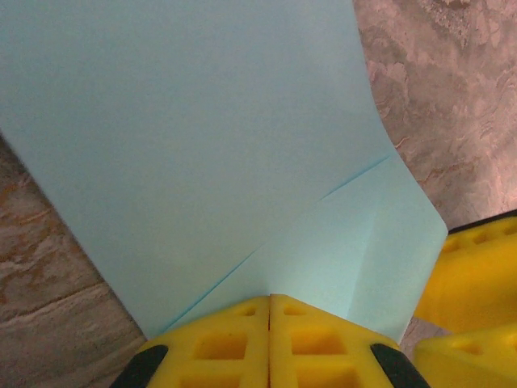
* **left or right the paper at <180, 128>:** left
